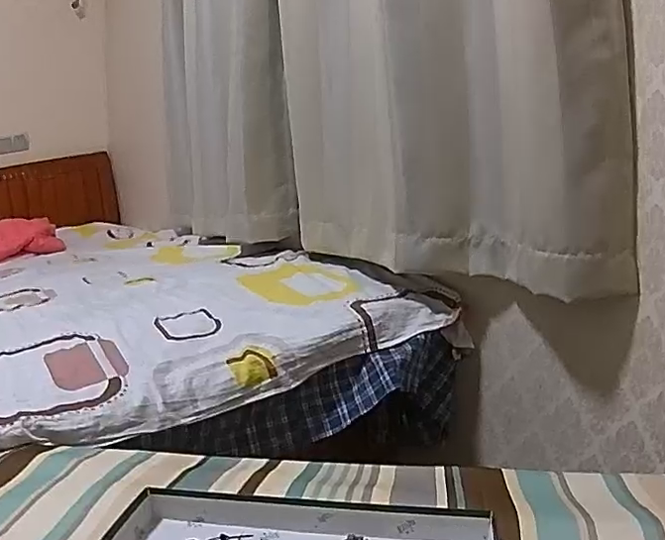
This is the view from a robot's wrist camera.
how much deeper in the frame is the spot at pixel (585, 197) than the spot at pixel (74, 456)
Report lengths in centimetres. approximately 18.9 cm
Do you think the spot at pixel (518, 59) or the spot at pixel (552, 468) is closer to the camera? the spot at pixel (518, 59)
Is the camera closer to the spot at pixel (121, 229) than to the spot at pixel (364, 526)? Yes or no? no
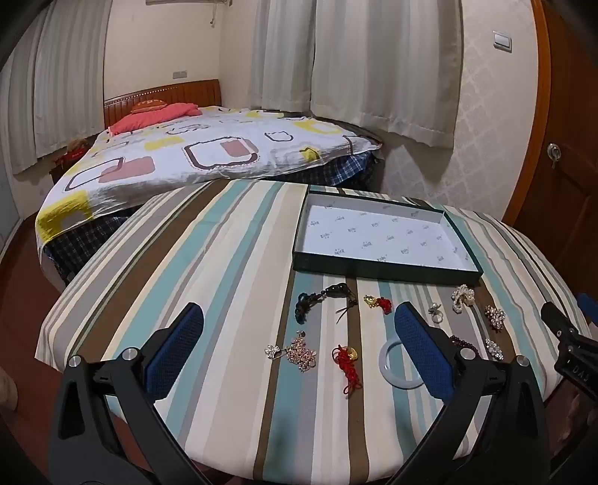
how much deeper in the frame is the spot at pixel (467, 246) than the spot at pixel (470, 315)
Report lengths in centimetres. approximately 9.2 cm
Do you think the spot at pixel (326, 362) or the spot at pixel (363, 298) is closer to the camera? the spot at pixel (326, 362)
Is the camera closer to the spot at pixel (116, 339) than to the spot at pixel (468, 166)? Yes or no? yes
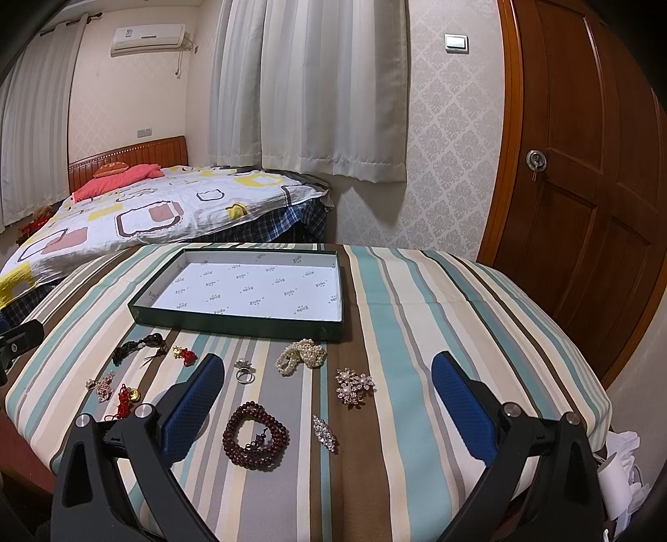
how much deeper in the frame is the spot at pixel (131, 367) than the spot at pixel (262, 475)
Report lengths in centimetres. approximately 7.8 cm
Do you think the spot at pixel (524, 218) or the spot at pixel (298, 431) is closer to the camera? the spot at pixel (298, 431)
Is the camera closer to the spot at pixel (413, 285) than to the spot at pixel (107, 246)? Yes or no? yes
